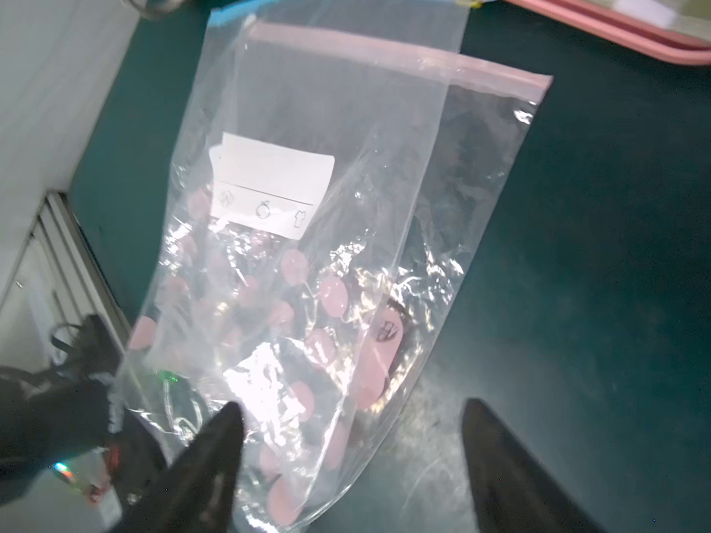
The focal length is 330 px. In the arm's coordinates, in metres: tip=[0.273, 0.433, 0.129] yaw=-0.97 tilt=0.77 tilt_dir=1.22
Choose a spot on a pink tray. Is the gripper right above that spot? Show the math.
Pink tray: pixel (666, 46)
Where the gripper would land: (446, 350)
Error right in the image ≈ 0.109 m
Error up in the image ≈ 0.141 m
Image right, in the arm's axes = (cos(yaw), sin(yaw)) = (cos(-0.97), sin(-0.97)) = (0.565, -0.825)
Image up, in the arm's axes = (-sin(yaw), cos(yaw)) = (0.825, 0.565)
Move = error right × image right + error up × image up = 0.109 × (0.565, -0.825) + 0.141 × (0.825, 0.565) = (0.178, -0.010) m
New position = tip + move = (0.273, 0.433) + (0.178, -0.010) = (0.451, 0.423) m
Distance to move = √(0.178² + (-0.010)²) = 0.178 m
Lined up (within 0.02 m)? 0.178 ≥ 0.02, so no
